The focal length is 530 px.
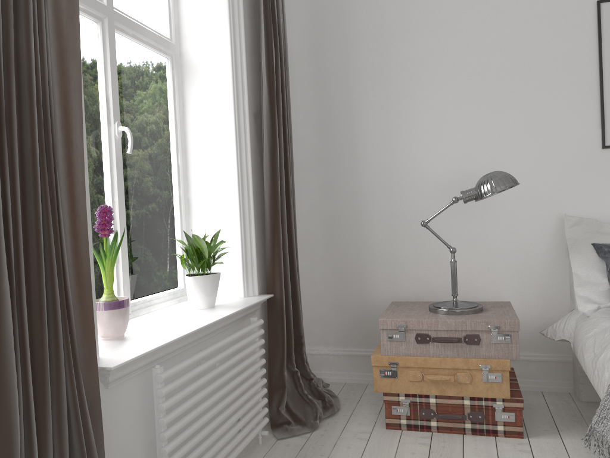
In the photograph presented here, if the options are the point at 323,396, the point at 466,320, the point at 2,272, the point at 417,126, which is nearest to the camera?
the point at 2,272

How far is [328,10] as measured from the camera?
11.0 ft

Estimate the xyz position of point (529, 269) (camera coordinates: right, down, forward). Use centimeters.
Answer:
(130, 23, 306)

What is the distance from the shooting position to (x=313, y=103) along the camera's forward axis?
339 centimetres

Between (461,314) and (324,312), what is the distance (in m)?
1.06

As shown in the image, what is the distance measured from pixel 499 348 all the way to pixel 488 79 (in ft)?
5.15

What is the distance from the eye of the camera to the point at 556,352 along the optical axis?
9.96ft

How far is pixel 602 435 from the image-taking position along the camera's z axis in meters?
1.81

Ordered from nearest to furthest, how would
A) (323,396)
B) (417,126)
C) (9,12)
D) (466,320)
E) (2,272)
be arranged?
(2,272) < (9,12) < (466,320) < (323,396) < (417,126)

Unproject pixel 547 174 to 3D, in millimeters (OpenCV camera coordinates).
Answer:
(1384, -311, 3013)

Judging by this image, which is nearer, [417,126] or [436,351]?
[436,351]

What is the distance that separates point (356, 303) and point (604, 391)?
63.6 inches

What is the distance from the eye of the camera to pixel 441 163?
318 cm

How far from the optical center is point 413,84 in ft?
10.5

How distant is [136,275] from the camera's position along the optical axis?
235 cm

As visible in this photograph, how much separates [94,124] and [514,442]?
2293 mm

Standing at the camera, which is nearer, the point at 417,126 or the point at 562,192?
the point at 562,192

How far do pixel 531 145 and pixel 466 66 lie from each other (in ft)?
1.96

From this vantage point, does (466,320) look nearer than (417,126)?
Yes

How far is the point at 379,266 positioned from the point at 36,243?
2335mm

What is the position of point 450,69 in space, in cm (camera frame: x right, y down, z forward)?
(86, -95, 314)

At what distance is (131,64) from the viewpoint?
2.39 m

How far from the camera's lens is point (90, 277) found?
1388 millimetres
